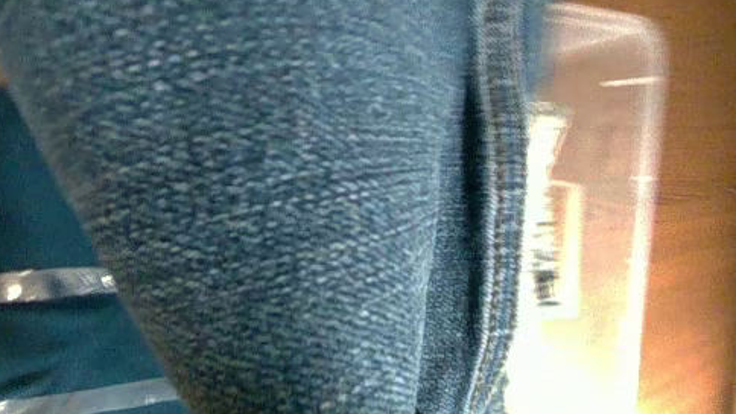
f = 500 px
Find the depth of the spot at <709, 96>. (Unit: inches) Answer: 24.3 in
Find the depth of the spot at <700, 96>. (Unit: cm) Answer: 60.5 cm
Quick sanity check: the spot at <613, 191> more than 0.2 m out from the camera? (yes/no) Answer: yes
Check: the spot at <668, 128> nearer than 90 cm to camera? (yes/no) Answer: yes
